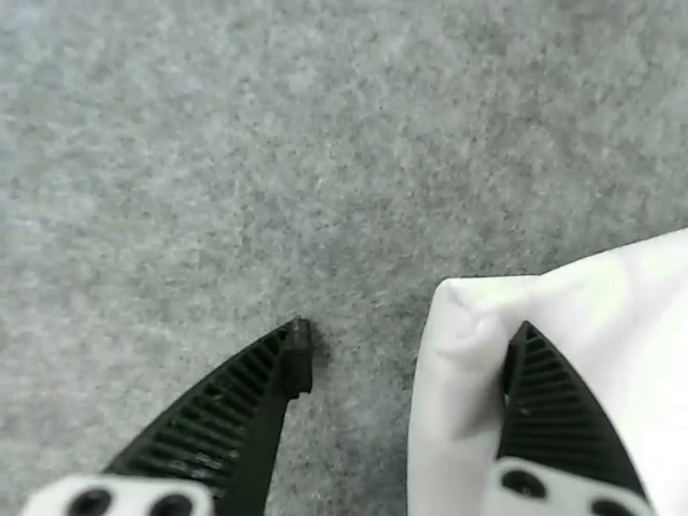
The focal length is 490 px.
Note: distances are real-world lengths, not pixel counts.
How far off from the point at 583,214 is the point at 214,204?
0.297 feet

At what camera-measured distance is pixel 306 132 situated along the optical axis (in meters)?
0.11

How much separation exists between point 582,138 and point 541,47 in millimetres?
24

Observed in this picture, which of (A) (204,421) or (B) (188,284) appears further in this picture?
(B) (188,284)

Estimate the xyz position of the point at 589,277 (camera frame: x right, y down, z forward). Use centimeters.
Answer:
(6.2, 0.6, 12.0)

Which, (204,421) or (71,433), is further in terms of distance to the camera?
(71,433)

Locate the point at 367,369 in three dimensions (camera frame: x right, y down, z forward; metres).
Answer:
(0.009, 0.030, 0.125)

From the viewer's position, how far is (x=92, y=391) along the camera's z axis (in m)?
0.12

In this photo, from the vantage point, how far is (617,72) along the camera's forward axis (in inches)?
4.59

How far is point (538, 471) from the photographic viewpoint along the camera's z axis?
0.07 meters

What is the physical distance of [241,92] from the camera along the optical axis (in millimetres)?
109

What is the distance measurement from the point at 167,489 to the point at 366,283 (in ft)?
0.21

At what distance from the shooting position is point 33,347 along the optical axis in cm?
11.5

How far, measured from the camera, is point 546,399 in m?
0.09

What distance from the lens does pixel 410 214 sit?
0.12 meters

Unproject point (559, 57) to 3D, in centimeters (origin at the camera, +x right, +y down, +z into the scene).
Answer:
(5.2, -4.6, 11.4)

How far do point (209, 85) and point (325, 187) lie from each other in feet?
0.11

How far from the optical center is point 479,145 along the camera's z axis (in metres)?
0.12

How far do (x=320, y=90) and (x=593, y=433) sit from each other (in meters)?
0.09

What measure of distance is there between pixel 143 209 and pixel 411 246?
0.06m
